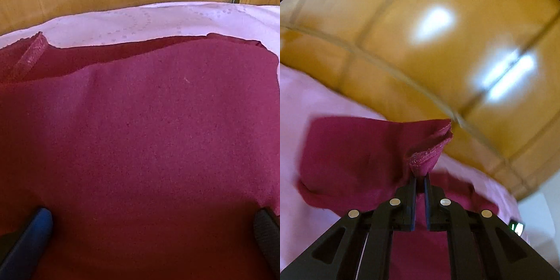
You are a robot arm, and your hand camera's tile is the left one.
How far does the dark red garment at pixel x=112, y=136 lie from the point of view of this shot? 11.8 cm
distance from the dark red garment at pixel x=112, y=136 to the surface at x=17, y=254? 6.9 cm
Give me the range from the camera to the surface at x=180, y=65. 13.2 cm
